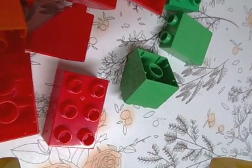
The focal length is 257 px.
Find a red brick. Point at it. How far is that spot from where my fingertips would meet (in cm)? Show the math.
Where the fingertips would meet: pixel (123, 167), depth ≈ 9.4 cm
Red brick: pixel (75, 108), depth ≈ 16.1 cm
Forward = object depth - fingertip depth = 16.1 - 9.4 = 6.7 cm
Right of the fingertips ≈ -2.9 cm
Down from the fingertips ≈ -1.3 cm
Distance = sqrt(forward^2 + right^2 + down^2) = sqrt(6.7^2 + (-2.9)^2 + (-1.3)^2) = 7.4 cm
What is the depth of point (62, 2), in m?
0.173
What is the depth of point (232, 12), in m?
0.257
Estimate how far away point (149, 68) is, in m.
0.188
